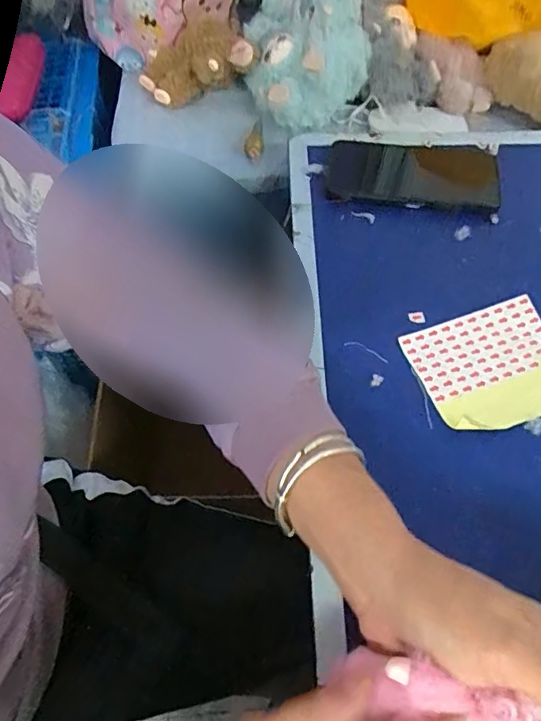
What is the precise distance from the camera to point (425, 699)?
9.15 inches

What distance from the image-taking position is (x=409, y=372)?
0.417m

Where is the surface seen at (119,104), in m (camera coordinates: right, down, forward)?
(-0.187, -0.318, 0.653)

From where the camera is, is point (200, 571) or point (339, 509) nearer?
point (339, 509)

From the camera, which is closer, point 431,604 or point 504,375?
point 431,604

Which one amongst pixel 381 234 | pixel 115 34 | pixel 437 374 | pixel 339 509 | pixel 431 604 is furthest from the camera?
pixel 115 34

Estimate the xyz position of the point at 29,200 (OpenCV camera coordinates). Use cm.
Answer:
(-11.2, -7.5, 24.5)

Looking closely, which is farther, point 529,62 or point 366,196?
point 529,62

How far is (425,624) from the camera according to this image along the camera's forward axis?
245mm

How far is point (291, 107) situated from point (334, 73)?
5.8 cm

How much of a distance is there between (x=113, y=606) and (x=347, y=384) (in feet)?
0.919

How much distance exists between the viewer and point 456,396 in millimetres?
404

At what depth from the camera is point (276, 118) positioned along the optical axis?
59.1 centimetres

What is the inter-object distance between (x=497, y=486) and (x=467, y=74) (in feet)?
1.545

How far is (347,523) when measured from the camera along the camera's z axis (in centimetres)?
28.5

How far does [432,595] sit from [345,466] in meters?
0.084

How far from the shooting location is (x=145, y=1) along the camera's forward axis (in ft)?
1.933

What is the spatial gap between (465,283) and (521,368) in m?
0.088

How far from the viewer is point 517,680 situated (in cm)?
22.4

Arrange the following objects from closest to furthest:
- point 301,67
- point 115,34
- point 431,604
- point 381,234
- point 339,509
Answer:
point 431,604
point 339,509
point 381,234
point 301,67
point 115,34

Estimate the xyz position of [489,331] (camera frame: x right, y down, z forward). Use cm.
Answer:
(18.1, -2.4, 43.6)

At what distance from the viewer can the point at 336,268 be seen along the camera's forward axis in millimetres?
470

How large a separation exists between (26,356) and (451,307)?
331 millimetres
